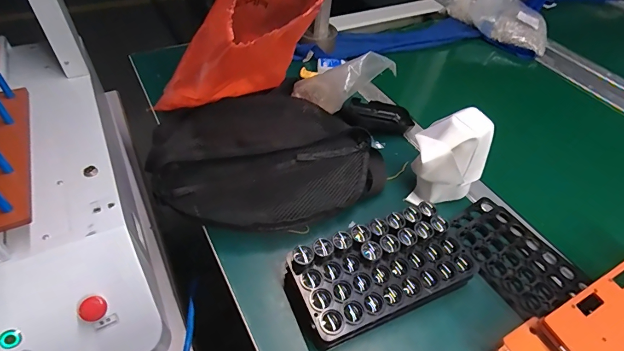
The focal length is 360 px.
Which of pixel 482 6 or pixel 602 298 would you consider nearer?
pixel 602 298

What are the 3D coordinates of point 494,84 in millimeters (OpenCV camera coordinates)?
(454, -227, 892)

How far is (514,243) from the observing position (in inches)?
17.94

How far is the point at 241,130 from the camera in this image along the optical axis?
1.626 feet

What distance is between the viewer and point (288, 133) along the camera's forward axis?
1.697 feet

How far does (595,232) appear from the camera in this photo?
2.376 feet

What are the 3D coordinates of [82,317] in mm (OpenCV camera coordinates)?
(-273, 168, 424)

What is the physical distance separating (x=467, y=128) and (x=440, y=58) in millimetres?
729

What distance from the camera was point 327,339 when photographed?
13.26 inches

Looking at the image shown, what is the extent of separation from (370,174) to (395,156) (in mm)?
85

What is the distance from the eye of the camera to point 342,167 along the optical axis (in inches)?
19.34

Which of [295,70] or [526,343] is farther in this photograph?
[295,70]

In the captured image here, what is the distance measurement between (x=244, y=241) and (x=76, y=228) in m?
0.22

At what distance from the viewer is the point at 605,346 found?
0.33 meters

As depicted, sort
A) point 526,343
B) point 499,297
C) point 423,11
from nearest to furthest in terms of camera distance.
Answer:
1. point 526,343
2. point 499,297
3. point 423,11

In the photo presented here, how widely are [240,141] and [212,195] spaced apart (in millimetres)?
83

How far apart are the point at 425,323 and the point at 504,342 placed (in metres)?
0.08

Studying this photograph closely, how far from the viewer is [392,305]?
0.36 metres

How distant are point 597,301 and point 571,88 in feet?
1.88

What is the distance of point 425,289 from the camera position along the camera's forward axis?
1.238ft

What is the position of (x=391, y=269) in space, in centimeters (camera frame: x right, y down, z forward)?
(8.7, 10.3, 39.1)

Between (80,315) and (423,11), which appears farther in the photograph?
(423,11)

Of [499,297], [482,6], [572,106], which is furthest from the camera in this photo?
[482,6]
